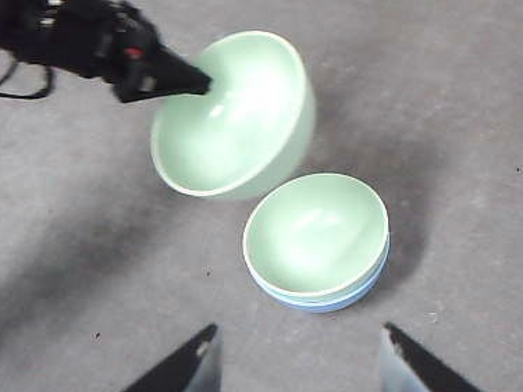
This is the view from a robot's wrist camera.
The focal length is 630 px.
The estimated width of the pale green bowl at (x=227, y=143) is 15 cm.
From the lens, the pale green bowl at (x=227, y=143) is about 57 cm away.
